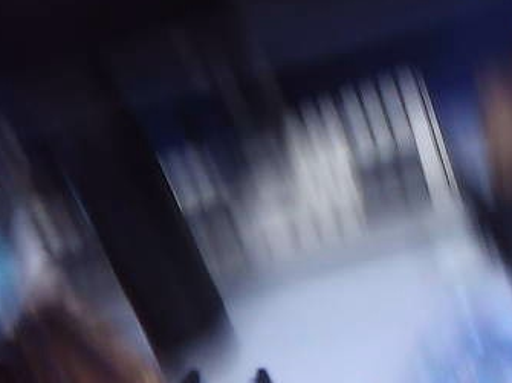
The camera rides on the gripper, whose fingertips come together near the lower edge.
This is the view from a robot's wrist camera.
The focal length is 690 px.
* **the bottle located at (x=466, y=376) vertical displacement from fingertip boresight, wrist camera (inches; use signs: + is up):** -12.1
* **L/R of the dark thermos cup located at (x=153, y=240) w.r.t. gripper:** left
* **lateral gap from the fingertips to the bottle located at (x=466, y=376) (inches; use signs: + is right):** 4.6
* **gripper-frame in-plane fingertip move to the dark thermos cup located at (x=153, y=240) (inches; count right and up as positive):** [-4.0, -11.0]
